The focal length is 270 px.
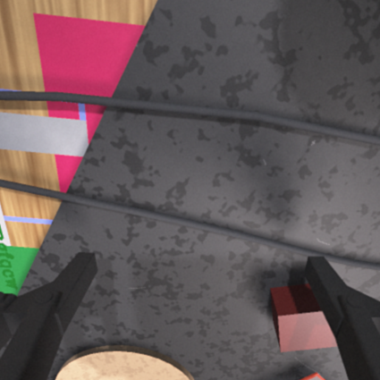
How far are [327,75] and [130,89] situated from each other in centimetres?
7.2

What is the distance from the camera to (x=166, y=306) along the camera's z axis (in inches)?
5.77

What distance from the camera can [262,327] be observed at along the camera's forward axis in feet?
0.490

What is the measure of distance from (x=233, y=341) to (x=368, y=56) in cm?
15.6

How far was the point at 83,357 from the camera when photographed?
6.35 inches

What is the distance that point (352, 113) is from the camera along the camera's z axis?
0.101 meters

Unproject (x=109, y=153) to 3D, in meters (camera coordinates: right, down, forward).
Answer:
(-0.033, -0.015, 0.114)

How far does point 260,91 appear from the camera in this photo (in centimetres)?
10.0

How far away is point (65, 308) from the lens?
0.295 feet

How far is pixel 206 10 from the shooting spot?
91 mm

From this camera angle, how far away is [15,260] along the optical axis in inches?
5.60

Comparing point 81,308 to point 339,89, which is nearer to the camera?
point 339,89

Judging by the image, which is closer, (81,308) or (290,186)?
(290,186)

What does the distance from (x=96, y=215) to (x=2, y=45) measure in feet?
0.234

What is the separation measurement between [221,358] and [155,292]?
65 mm

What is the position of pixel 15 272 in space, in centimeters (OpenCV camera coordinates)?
(-9.1, 4.4, 14.6)
